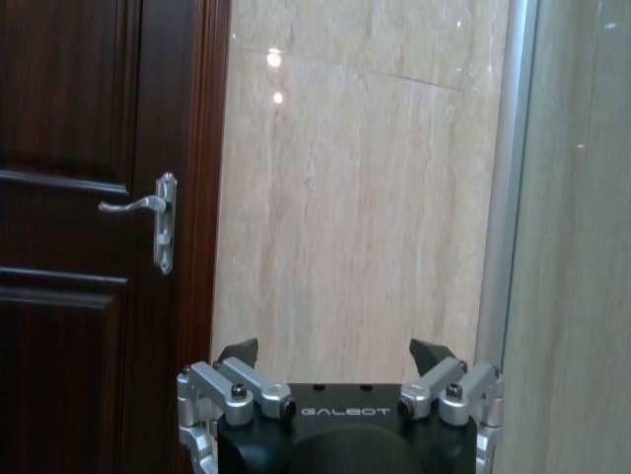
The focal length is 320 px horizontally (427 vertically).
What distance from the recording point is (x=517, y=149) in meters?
0.60

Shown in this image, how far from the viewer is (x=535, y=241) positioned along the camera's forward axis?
64.9 cm

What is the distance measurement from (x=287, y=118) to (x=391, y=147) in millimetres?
199

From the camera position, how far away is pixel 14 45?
605 millimetres

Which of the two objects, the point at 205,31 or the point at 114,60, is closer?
the point at 205,31

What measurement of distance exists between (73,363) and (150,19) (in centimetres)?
54.6

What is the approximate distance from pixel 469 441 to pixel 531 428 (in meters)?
0.71

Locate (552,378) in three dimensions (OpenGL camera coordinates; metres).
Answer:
(0.499, -0.218, -0.679)

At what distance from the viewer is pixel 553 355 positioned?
2.221 ft

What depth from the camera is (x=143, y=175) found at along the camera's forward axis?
2.113 ft

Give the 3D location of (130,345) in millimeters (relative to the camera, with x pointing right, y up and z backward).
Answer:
(-394, -160, -661)

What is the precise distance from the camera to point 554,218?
659mm

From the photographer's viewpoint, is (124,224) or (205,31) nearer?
(205,31)

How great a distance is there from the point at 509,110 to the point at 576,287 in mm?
326

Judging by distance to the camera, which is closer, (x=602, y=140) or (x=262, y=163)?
(x=262, y=163)

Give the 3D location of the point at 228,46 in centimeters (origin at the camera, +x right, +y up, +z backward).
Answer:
(-15.4, 24.7, -53.6)

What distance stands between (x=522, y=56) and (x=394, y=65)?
24.3 centimetres

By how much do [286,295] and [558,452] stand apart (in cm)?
64.6

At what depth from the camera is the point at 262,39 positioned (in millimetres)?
563

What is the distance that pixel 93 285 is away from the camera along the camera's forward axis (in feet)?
2.12

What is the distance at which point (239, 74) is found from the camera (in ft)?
1.84
